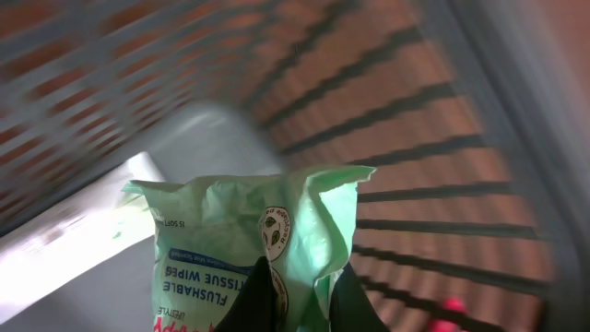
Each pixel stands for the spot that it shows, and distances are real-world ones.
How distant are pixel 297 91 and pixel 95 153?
155 mm

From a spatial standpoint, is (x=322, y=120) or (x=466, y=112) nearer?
(x=466, y=112)

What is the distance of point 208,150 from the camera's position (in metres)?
0.300

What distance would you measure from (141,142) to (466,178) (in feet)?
0.812

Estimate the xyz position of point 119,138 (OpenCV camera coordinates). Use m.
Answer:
(-0.132, -0.021, 0.223)

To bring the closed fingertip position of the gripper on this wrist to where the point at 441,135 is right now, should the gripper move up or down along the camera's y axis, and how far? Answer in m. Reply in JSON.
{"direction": "up", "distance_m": 0.050}

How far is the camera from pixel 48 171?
193 millimetres

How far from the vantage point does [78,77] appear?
4.88 inches

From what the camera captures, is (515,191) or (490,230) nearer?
(515,191)

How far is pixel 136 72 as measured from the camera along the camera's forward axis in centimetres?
14.9

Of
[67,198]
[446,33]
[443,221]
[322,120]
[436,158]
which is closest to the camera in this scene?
[446,33]

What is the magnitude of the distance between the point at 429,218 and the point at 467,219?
0.026 metres

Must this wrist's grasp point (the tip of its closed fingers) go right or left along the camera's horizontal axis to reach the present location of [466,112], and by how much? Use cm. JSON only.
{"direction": "right", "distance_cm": 7.8}

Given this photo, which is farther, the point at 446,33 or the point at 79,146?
the point at 79,146

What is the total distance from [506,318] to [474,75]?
162 mm

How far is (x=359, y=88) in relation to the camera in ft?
0.566

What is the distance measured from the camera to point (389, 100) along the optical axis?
162 millimetres

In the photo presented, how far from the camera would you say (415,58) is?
13.6 centimetres

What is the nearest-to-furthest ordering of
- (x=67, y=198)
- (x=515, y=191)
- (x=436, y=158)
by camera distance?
(x=515, y=191), (x=436, y=158), (x=67, y=198)

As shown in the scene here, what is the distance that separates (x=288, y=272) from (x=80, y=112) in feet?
0.479

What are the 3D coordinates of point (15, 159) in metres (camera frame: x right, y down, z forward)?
(-0.146, -0.004, 0.154)

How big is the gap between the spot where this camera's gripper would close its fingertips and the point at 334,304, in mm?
36

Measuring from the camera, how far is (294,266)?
0.235ft

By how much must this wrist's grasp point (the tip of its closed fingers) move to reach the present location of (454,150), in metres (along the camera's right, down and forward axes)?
(0.082, -0.042, 0.057)

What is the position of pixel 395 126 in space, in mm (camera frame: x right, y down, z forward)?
(56, -23, 171)

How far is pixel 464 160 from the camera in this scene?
151 millimetres

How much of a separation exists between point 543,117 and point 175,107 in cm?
22.4
